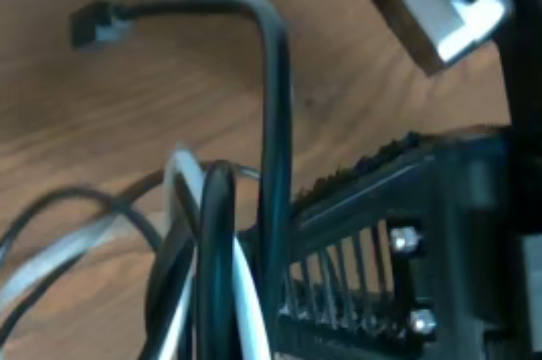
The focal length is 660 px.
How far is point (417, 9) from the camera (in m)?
0.162
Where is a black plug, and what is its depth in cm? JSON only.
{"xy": [100, 29], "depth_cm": 37.1}
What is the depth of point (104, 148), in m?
0.358
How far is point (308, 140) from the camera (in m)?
0.454
